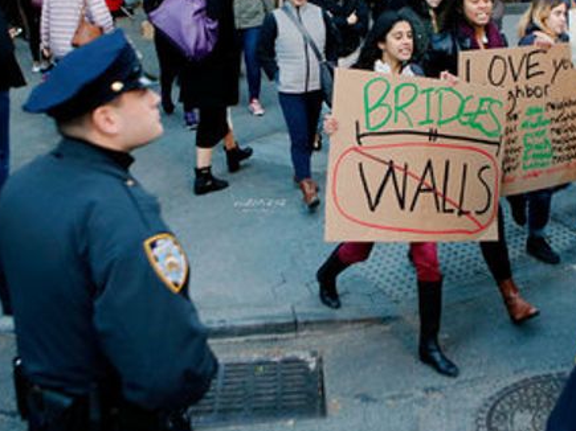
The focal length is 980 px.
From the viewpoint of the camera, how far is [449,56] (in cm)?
604

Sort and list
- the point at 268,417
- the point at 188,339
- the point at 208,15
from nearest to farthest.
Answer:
the point at 188,339
the point at 268,417
the point at 208,15

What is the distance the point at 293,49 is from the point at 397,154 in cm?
217

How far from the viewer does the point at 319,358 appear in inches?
215

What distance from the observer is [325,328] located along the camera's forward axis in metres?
5.80

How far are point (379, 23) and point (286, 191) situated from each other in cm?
258

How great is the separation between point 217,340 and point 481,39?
2.45 m

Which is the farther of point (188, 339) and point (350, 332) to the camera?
point (350, 332)

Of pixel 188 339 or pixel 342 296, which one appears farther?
pixel 342 296

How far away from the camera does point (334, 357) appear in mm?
5471

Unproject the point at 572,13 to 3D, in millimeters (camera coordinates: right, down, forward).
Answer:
(1547, -1095, 5221)

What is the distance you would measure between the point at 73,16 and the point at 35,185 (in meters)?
6.43

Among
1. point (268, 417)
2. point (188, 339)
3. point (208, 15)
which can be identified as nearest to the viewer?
point (188, 339)

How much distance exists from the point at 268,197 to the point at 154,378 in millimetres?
5389

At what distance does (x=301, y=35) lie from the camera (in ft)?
23.5

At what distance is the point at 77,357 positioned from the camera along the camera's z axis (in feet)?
8.49

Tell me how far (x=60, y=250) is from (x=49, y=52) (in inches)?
272

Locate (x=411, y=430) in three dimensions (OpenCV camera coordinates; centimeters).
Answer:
(57, 100, 464)

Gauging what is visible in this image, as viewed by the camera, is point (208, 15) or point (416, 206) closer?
point (416, 206)

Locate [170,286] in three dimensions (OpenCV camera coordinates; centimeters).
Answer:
(-29, 17, 248)

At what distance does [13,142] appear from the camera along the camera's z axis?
965 cm

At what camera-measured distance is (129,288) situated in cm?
243

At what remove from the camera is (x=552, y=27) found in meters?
6.24
